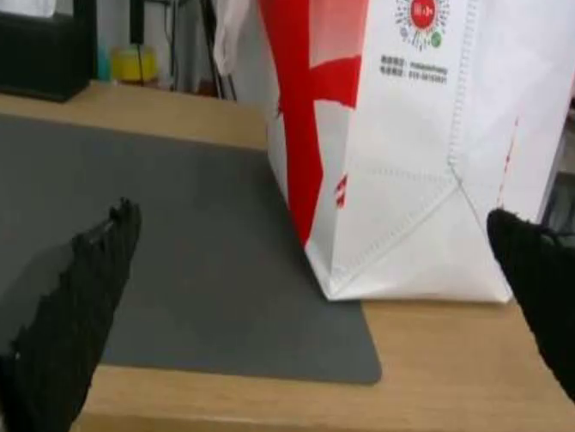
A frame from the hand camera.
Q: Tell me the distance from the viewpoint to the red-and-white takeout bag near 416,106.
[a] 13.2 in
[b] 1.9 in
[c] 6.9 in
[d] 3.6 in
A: a
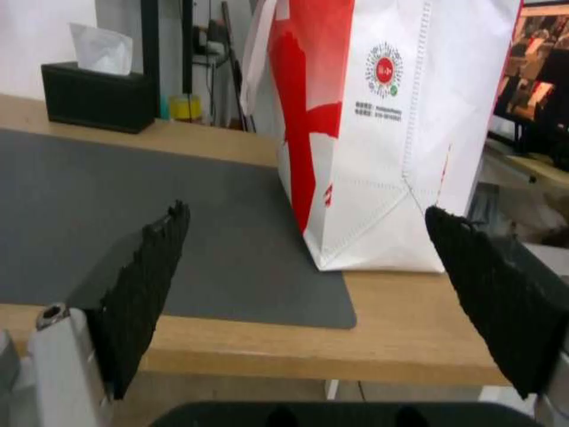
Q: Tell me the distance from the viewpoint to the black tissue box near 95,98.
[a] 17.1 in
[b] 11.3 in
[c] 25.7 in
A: c
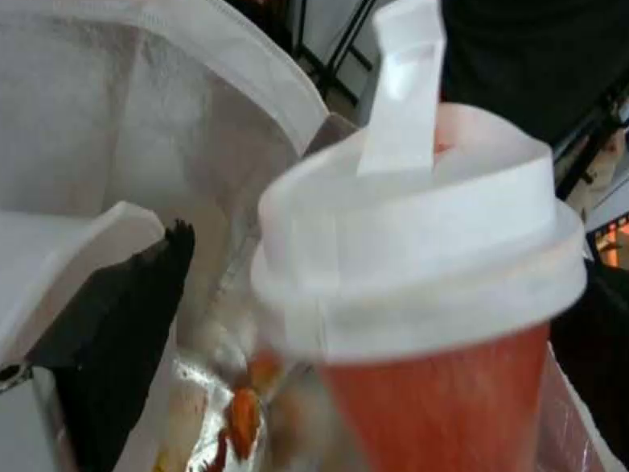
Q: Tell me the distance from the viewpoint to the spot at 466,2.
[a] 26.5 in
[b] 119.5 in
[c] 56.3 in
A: a
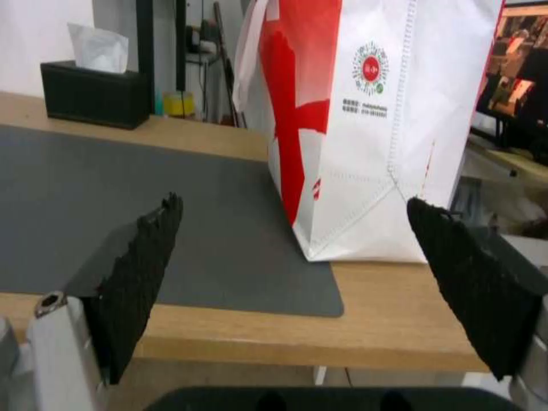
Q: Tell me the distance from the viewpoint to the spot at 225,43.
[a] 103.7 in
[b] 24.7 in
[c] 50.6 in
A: a
